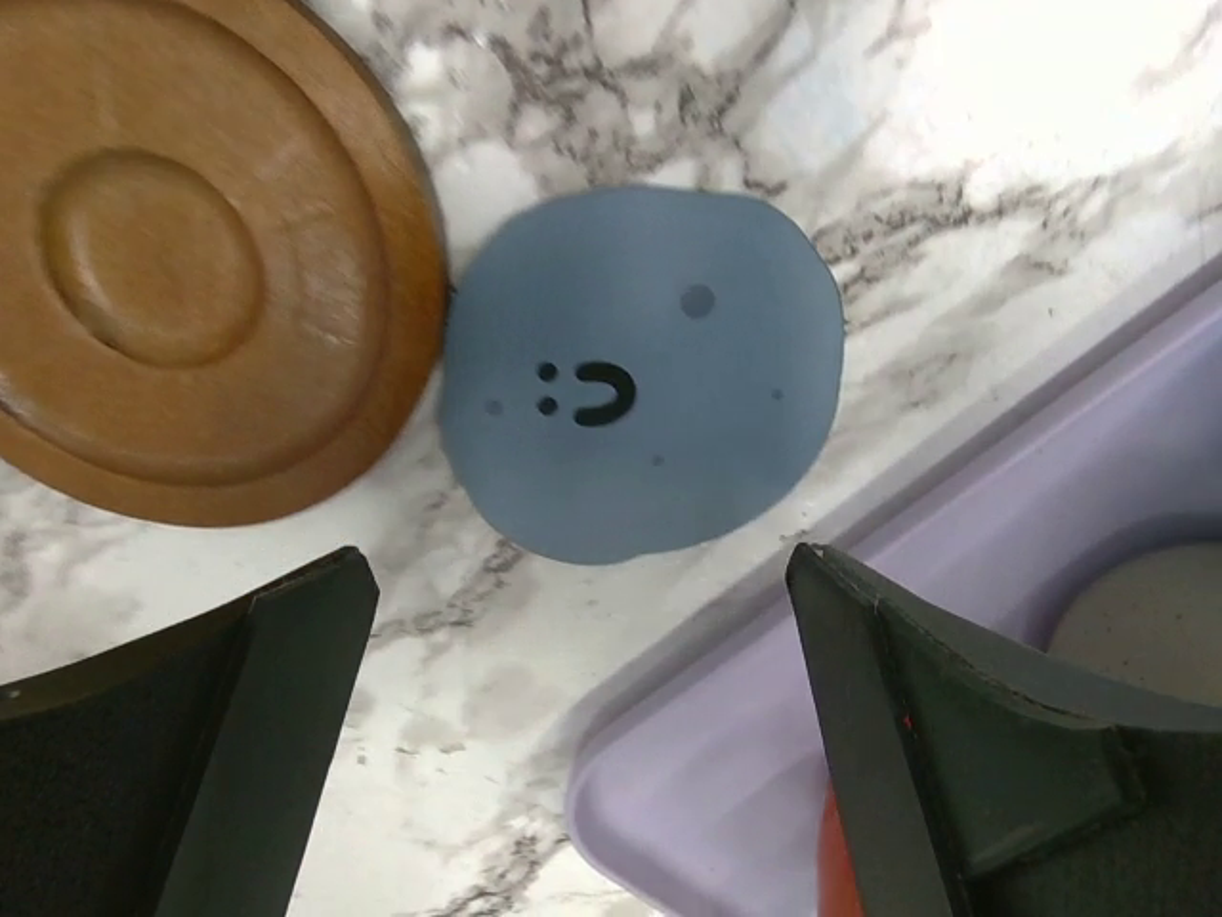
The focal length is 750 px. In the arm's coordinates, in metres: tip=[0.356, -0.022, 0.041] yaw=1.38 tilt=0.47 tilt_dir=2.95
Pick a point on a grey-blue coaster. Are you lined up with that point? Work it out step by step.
Grey-blue coaster: at (646, 335)
Going straight down, the gripper lands at: (585, 507)
Gap right in the image ≈ 0.014 m
Gap up in the image ≈ 0.040 m
Image right, in the arm's axes = (cos(yaw), sin(yaw)) = (cos(1.38), sin(1.38)) = (0.190, 0.982)
Image up, in the arm's axes = (-sin(yaw), cos(yaw)) = (-0.982, 0.190)
Move = gap right × image right + gap up × image up = 0.014 × (0.190, 0.982) + 0.040 × (-0.982, 0.190) = (-0.037, 0.021) m
Goal = tip + move = (0.356, -0.022) + (-0.037, 0.021) = (0.319, -0.001) m
Distance to move = √((-0.037)² + 0.021²) = 0.043 m
Lined up (within 0.02 m)? 0.043 ≥ 0.02, so no
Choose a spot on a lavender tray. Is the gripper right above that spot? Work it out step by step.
Lavender tray: at (697, 791)
Going straight down, the gripper lands at: (585, 507)
Gap right in the image ≈ 0.030 m
Gap up in the image ≈ -0.092 m
Image right, in the arm's axes = (cos(yaw), sin(yaw)) = (cos(1.38), sin(1.38)) = (0.190, 0.982)
Image up, in the arm's axes = (-sin(yaw), cos(yaw)) = (-0.982, 0.190)
Move = gap right × image right + gap up × image up = 0.030 × (0.190, 0.982) + (-0.092) × (-0.982, 0.190) = (0.096, 0.012) m
Goal = tip + move = (0.356, -0.022) + (0.096, 0.012) = (0.452, -0.010) m
Distance to move = √(0.096² + 0.012²) = 0.097 m
Lined up (within 0.02 m)? 0.097 ≥ 0.02, so no
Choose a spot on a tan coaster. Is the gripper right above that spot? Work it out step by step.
Tan coaster: at (222, 262)
Going straight down, the gripper lands at: (585, 507)
Gap right in the image ≈ -0.067 m
Gap up in the image ≈ 0.056 m
Image right, in the arm's axes = (cos(yaw), sin(yaw)) = (cos(1.38), sin(1.38)) = (0.190, 0.982)
Image up, in the arm's axes = (-sin(yaw), cos(yaw)) = (-0.982, 0.190)
Move = gap right × image right + gap up × image up = -0.067 × (0.190, 0.982) + 0.056 × (-0.982, 0.190) = (-0.068, -0.055) m
Goal = tip + move = (0.356, -0.022) + (-0.068, -0.055) = (0.288, -0.077) m
Distance to move = √((-0.068)² + (-0.055)²) = 0.087 m
Lined up (within 0.02 m)? 0.087 ≥ 0.02, so no
